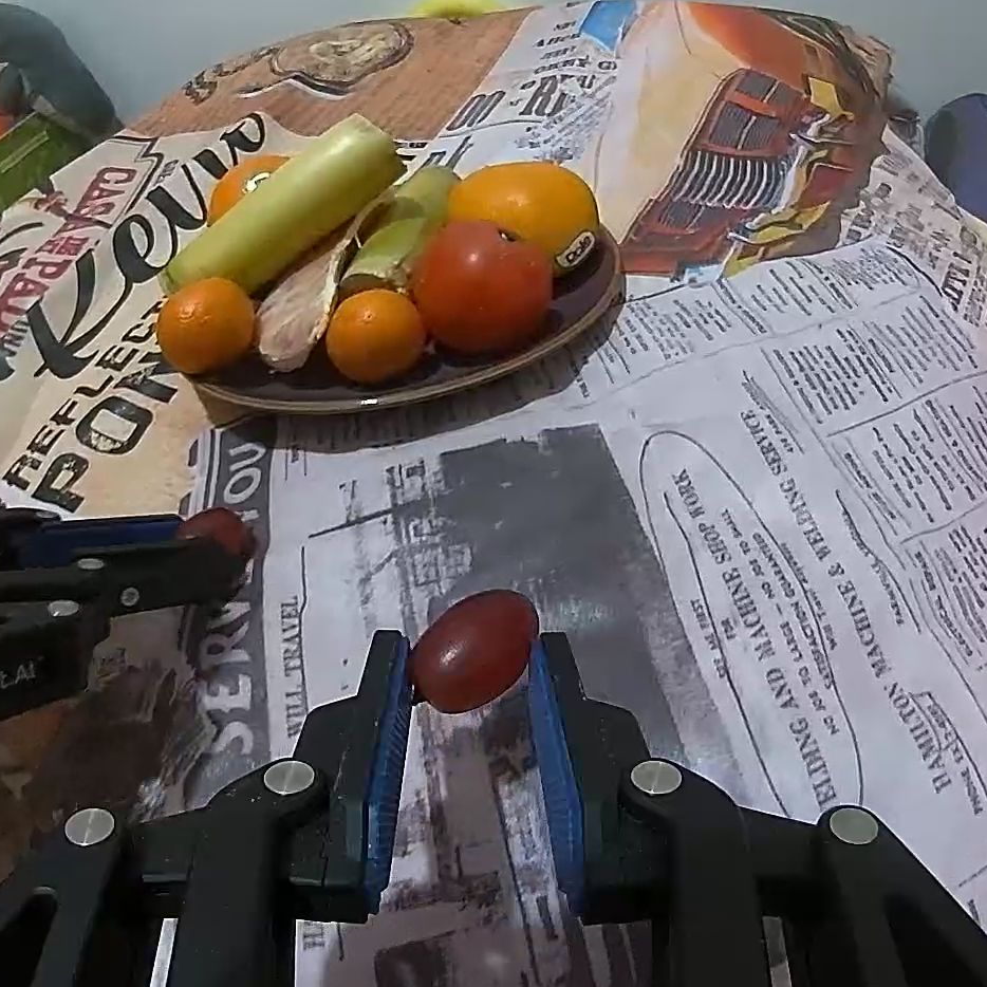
- Is the red tomato @ (479, 284) over 0.09 m across? (yes/no)
- No.
- what's the camera-frame offset from the brown plate @ (467, 370) to the red tomato @ (479, 284) (left/right, up/down, forward/back)? I need it in meters.
- Right by 0.004 m, up by 0.026 m, back by 0.015 m.
